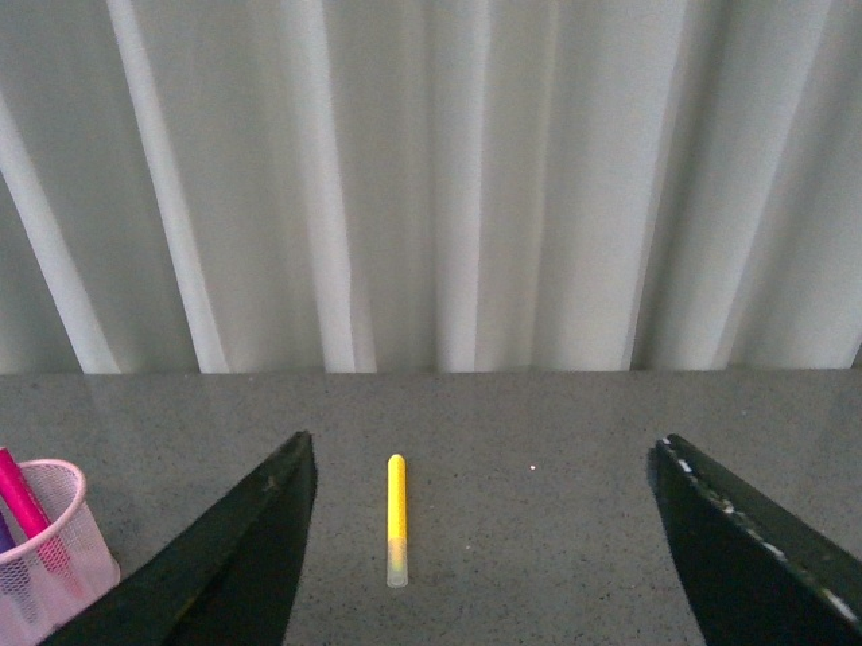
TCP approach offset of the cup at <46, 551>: 140 mm
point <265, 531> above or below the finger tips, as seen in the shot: below
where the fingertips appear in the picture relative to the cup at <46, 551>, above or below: above
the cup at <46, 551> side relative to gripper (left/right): left
